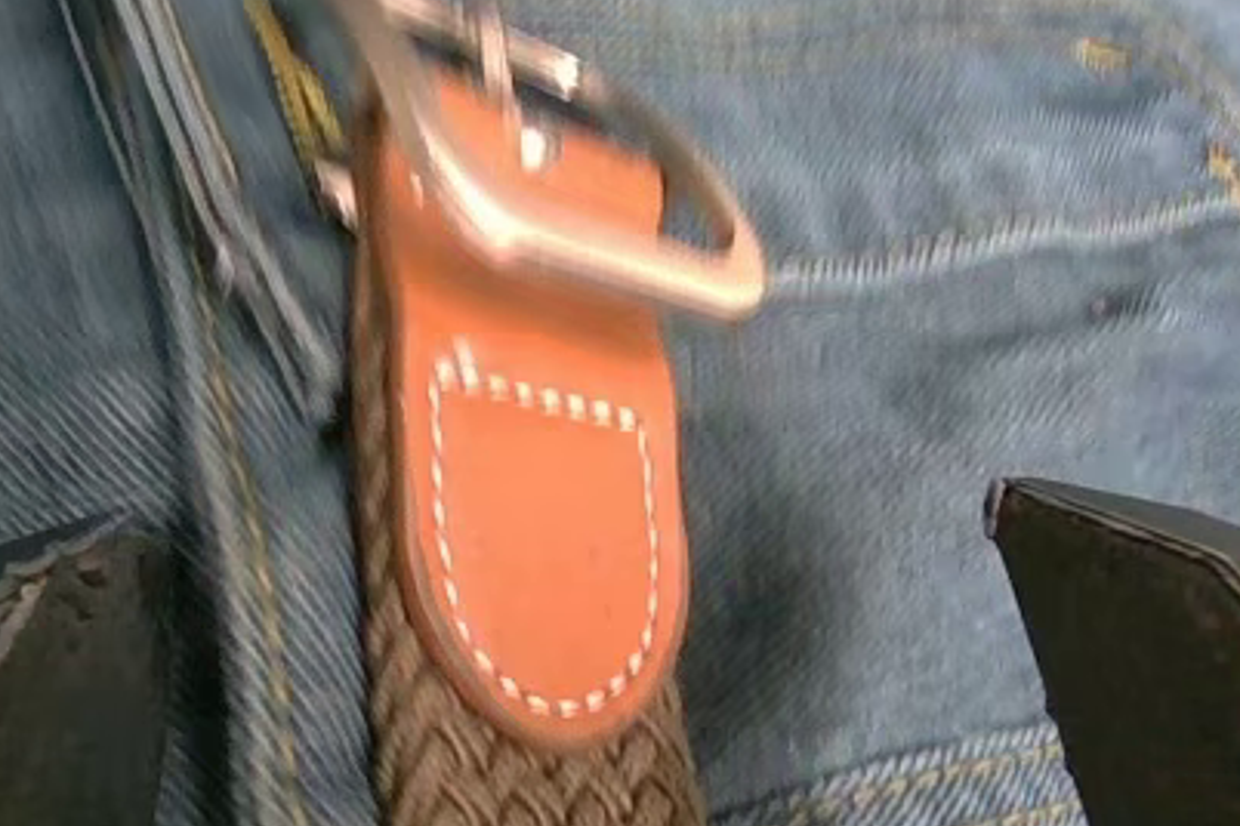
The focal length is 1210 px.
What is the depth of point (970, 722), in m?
0.117
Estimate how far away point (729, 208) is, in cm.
12.4
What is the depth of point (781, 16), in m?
0.161
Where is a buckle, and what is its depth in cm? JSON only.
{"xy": [513, 232], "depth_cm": 10.2}
